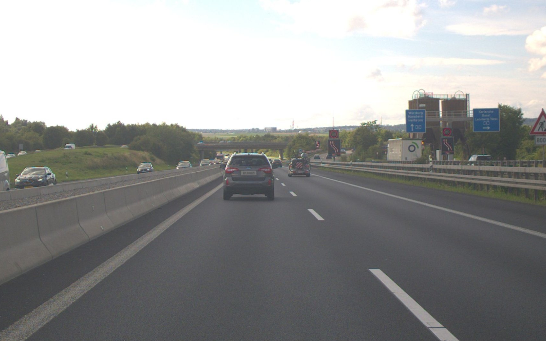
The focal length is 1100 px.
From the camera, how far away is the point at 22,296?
12014 mm

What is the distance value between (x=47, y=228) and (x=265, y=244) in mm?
4509

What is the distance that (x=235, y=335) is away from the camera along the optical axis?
9.44 metres

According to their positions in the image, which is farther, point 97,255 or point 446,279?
point 97,255

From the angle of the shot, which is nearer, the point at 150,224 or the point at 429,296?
the point at 429,296

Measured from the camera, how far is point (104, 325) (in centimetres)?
1007

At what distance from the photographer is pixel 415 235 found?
21236mm

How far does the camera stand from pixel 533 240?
1996 centimetres

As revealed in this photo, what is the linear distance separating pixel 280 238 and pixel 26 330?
10958 millimetres

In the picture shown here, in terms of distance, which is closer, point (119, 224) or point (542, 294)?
point (542, 294)

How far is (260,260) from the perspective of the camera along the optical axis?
632 inches

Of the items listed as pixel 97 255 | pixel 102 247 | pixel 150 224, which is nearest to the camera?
pixel 97 255

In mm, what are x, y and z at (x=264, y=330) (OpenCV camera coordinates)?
(-79, 1413, 9746)

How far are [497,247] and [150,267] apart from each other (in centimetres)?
639

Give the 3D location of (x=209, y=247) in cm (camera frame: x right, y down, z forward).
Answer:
(-107, 129, 1840)

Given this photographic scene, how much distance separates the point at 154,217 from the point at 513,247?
11.3 metres

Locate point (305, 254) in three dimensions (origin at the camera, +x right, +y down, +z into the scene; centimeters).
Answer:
(51, 131, 1727)

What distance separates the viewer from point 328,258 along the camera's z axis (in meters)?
16.7

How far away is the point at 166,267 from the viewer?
595 inches

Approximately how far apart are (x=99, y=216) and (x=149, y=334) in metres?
11.7

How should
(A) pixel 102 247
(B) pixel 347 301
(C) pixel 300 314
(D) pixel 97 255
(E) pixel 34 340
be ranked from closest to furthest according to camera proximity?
(E) pixel 34 340 → (C) pixel 300 314 → (B) pixel 347 301 → (D) pixel 97 255 → (A) pixel 102 247

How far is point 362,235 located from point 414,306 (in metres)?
10.1

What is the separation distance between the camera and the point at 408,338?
924 cm
